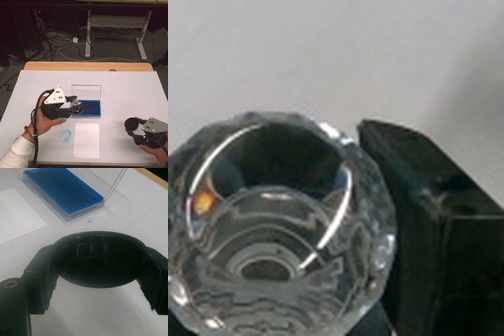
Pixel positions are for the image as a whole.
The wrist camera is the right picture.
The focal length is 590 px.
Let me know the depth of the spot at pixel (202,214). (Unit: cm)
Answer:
Roughly 9.4 centimeters.
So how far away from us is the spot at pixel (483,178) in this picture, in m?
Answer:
Roughly 0.331 meters.
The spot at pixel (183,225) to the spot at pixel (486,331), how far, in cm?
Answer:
Roughly 4.7 centimeters.
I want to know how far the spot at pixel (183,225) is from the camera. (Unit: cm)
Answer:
Roughly 9.1 centimeters.
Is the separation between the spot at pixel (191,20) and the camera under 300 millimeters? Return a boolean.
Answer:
False
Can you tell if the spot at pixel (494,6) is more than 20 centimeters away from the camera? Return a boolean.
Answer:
True
